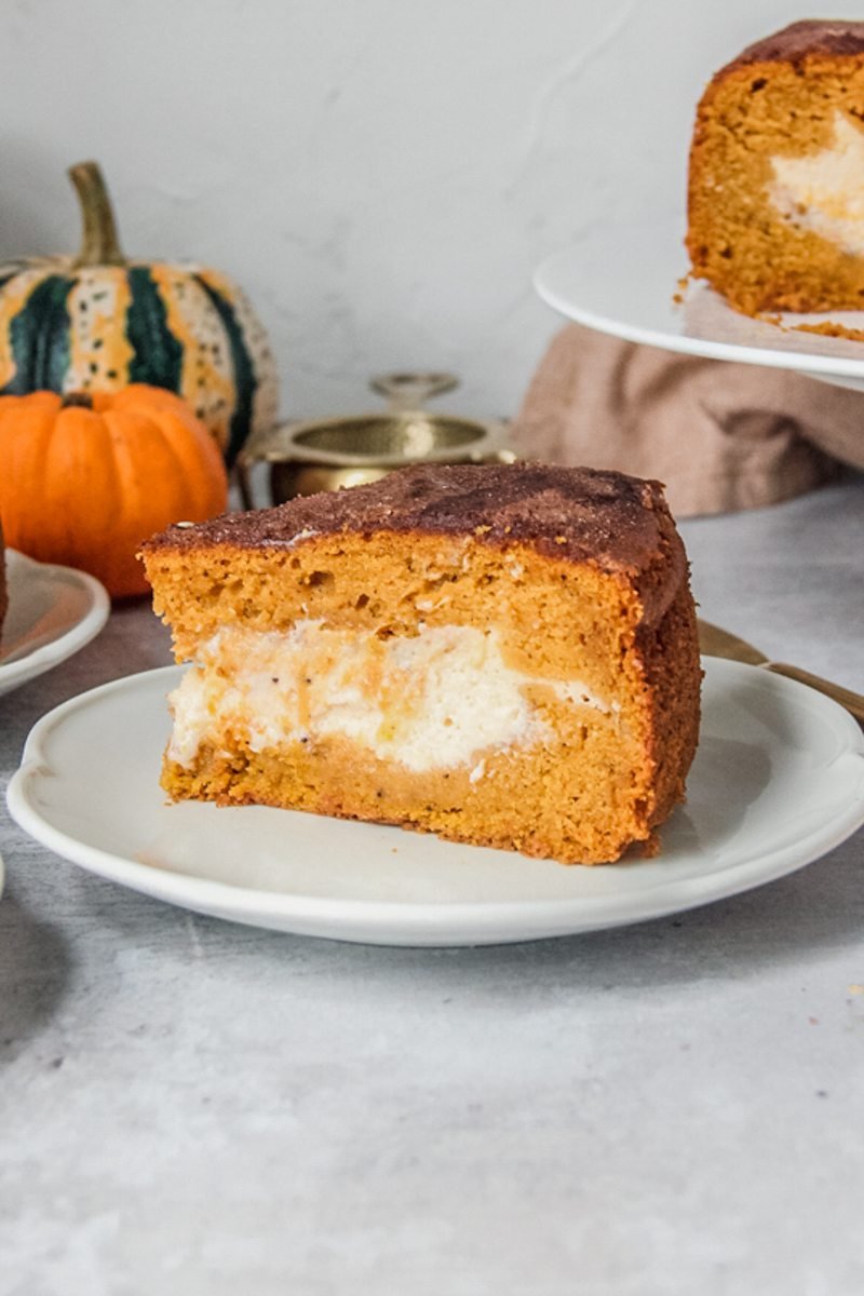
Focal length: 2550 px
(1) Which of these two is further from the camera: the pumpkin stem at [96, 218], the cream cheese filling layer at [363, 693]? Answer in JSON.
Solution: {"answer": "pumpkin stem"}
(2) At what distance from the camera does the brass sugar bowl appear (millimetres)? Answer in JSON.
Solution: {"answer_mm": 780}
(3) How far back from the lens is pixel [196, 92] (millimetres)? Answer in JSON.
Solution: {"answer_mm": 850}
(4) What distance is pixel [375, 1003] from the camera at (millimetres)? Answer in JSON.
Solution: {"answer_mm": 486}
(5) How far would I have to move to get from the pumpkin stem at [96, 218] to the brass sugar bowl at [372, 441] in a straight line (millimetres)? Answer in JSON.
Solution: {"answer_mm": 108}
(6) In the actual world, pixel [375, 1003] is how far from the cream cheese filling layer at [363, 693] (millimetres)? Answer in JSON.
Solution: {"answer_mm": 71}
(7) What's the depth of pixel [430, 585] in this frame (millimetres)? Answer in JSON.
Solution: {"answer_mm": 514}
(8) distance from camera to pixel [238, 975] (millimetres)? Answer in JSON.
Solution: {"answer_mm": 495}
